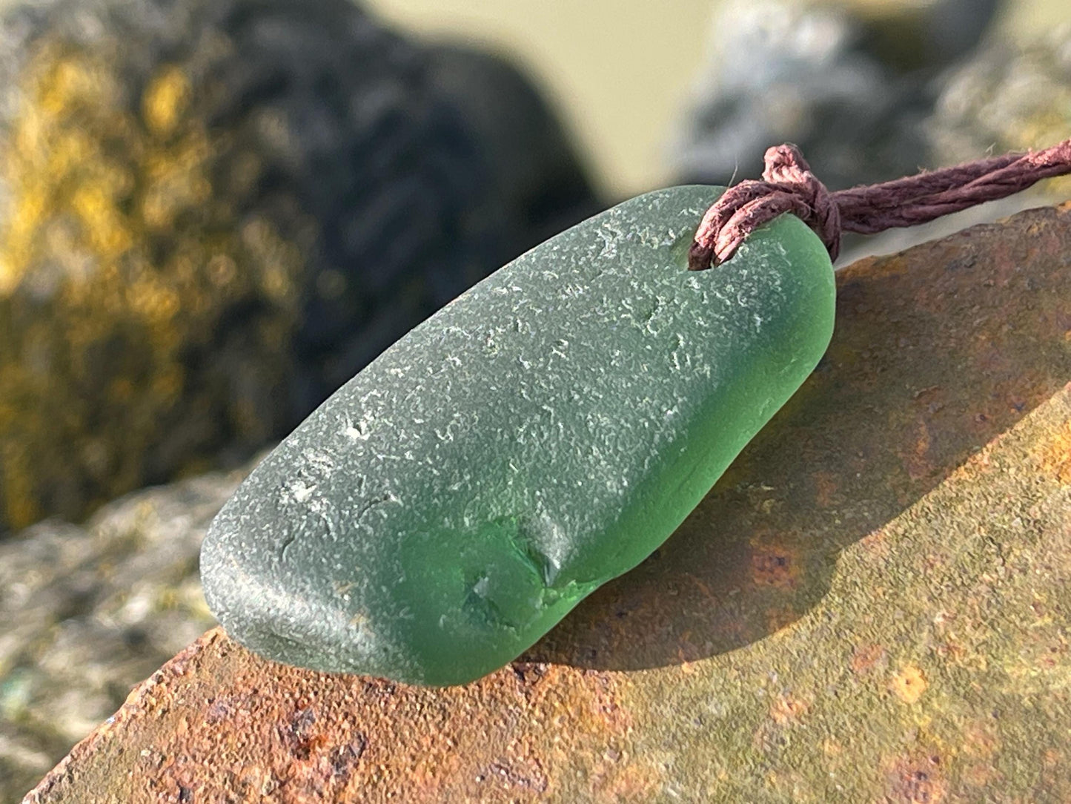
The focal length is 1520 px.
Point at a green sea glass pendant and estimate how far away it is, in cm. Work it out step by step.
Position in the image: (519, 448)
Opposite edges: (236, 637), (818, 242)
Size in the image = sqrt((818 - 236)^2 + (637 - 242)^2) = 703 px
Real size ≈ 3.3 cm
Depth = focal length * real size / size in the image = 1520 * 3.3 / 703 = 7.1 cm
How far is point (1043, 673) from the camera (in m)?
0.07
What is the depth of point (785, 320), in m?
0.07
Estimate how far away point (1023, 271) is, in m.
0.08
